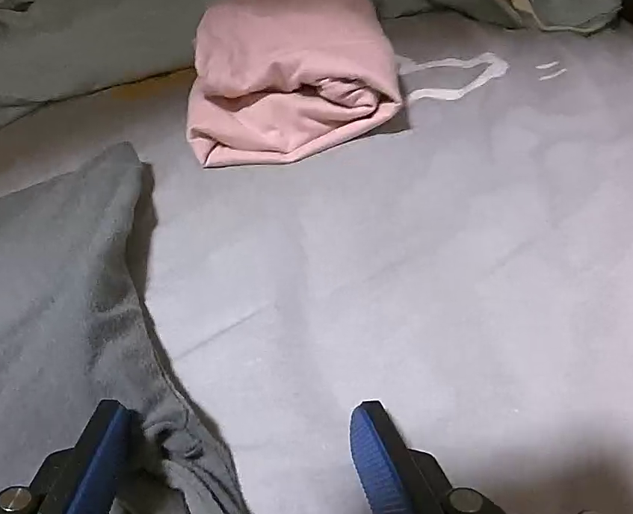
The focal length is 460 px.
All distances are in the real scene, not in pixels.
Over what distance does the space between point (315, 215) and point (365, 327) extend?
66 millimetres

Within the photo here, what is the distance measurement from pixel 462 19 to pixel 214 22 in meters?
0.27

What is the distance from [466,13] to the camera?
40.6cm

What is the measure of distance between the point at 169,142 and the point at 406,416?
9.23 inches

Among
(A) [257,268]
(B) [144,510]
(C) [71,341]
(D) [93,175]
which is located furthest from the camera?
(D) [93,175]

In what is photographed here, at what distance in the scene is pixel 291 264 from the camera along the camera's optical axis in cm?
17.3

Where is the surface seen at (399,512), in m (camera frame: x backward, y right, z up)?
(-0.075, 0.017, -0.047)

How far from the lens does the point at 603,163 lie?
18.4 cm

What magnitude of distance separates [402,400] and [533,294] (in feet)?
0.20

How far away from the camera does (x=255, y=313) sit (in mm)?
156

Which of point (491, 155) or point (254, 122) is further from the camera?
point (254, 122)

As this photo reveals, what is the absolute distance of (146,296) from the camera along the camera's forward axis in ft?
0.56

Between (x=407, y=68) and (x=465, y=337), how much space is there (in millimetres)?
235

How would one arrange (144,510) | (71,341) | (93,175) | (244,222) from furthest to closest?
(93,175), (244,222), (71,341), (144,510)

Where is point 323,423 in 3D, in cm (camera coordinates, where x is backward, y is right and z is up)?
(-12.2, 0.3, -4.6)

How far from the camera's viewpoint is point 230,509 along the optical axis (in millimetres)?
102

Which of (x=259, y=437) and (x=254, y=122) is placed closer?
(x=259, y=437)

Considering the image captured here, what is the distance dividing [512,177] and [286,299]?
0.12m

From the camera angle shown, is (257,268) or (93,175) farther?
(93,175)

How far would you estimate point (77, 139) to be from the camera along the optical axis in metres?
0.33

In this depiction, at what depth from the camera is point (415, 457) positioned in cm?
9.0

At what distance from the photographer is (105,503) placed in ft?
0.26

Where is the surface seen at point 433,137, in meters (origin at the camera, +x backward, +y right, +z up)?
(-0.228, 0.062, 0.062)
